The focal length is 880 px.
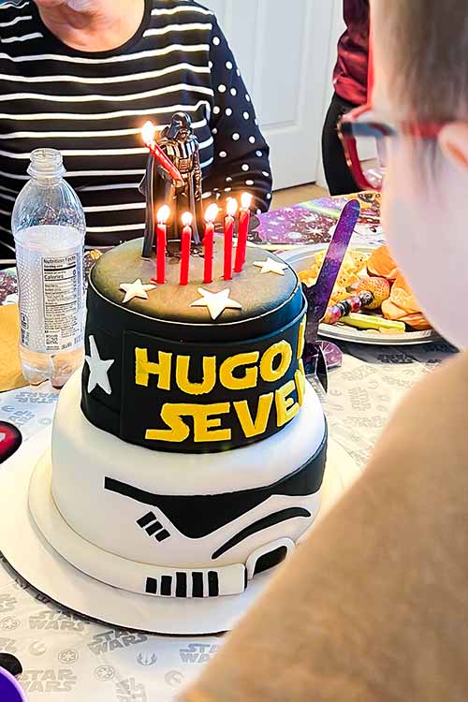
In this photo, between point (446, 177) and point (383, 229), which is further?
point (383, 229)

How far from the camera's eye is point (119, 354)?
2.65ft

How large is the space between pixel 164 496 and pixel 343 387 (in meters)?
0.40

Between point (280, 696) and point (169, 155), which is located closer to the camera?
point (280, 696)

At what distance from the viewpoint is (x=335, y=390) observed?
114 centimetres

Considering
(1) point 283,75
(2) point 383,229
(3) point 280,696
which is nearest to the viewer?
(3) point 280,696

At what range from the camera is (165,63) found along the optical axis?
1627 millimetres

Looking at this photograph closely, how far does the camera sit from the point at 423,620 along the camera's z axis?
1.11 feet

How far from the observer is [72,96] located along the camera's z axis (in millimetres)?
1567

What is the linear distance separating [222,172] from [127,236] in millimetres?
275

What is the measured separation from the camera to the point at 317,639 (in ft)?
1.14

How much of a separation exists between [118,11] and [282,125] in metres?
2.15

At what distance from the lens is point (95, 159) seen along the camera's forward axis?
1.59m

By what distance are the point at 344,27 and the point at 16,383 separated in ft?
9.35

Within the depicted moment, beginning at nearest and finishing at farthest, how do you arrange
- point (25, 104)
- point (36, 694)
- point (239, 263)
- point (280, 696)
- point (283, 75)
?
point (280, 696) → point (36, 694) → point (239, 263) → point (25, 104) → point (283, 75)

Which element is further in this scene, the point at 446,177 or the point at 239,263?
the point at 239,263

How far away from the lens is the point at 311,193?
150 inches

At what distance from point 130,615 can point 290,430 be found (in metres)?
0.23

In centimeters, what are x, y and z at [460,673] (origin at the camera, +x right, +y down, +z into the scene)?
(9, 12, 34)

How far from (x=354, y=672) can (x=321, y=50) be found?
3.52 meters

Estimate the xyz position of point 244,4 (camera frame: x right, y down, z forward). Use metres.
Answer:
(0.04, -1.26, 3.20)

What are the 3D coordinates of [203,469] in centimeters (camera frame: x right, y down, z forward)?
(-3, 11, 82)

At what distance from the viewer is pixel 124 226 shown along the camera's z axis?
1608 mm
